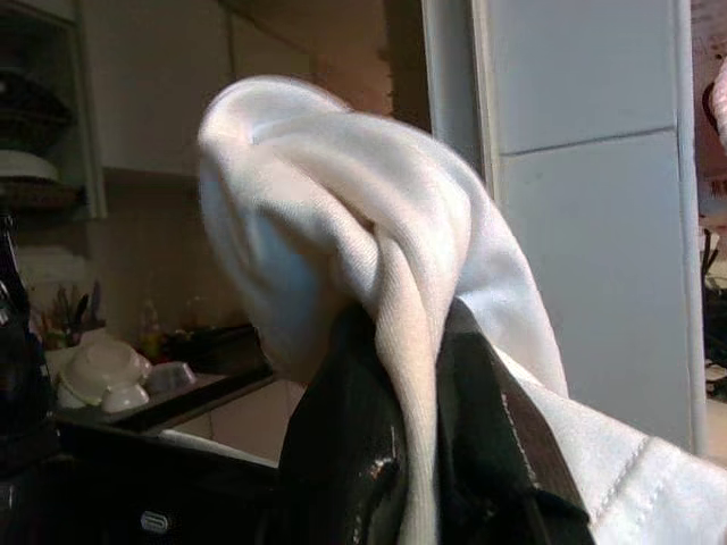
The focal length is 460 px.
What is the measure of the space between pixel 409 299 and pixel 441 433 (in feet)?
0.062

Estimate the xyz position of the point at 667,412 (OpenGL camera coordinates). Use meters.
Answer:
(0.240, -0.110, -0.368)

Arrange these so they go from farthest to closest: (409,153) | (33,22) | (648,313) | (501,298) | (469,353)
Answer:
(33,22), (648,313), (501,298), (409,153), (469,353)

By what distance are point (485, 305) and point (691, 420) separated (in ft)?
1.177

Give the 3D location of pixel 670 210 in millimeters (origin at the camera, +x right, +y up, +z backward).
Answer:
(235, 51, -355)

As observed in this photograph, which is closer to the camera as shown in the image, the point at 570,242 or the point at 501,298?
the point at 501,298

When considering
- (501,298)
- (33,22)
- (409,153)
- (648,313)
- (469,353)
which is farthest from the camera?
(33,22)

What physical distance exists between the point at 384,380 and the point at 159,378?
3.214 ft

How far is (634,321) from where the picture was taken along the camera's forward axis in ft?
1.215

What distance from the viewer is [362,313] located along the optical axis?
0.244ft

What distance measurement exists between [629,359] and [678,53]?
0.239 m

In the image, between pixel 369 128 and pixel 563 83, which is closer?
pixel 369 128

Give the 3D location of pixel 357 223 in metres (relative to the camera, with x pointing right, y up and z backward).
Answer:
(-0.002, 0.009, -0.080)

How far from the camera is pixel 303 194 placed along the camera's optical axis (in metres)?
0.086

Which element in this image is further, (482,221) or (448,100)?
(448,100)

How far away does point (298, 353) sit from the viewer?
0.335ft

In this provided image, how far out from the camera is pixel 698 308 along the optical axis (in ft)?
1.168

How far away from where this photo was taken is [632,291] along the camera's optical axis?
36.9 cm

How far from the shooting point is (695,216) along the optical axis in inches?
13.89

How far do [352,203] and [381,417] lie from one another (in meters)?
0.040

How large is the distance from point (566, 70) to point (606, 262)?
16.2 cm

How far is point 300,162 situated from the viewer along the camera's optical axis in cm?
9.7

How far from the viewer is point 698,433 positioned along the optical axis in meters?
0.363
